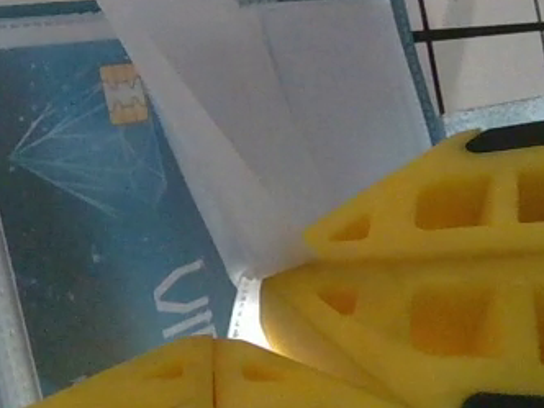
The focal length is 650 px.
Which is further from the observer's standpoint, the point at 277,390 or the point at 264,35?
the point at 264,35

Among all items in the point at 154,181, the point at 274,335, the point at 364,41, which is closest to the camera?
the point at 274,335

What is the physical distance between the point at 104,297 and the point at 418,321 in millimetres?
53

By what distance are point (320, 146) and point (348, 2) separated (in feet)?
0.153

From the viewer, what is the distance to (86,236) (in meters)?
0.109

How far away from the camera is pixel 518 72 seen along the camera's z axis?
0.267m

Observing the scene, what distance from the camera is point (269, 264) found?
0.305ft

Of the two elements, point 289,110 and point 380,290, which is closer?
point 380,290

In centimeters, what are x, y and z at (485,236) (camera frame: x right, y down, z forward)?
(2.7, 0.4, 8.6)

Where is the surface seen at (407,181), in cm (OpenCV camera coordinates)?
(2.0, -0.4, 10.0)

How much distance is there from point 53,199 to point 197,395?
4.6 cm

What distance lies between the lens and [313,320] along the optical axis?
8.8 cm

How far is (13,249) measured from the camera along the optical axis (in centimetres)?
10.0

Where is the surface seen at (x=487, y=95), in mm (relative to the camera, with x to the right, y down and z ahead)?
(79, -40, 245)

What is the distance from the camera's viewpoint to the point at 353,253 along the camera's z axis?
9.3cm

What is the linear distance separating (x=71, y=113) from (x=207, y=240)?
0.037 metres

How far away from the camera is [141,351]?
11.6 centimetres

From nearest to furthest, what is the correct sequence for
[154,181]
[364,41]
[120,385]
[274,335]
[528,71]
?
[120,385] → [274,335] → [154,181] → [364,41] → [528,71]

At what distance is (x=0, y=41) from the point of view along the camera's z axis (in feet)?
0.328

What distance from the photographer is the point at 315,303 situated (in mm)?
90

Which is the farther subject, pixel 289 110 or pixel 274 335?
pixel 289 110

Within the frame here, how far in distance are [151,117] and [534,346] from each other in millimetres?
75
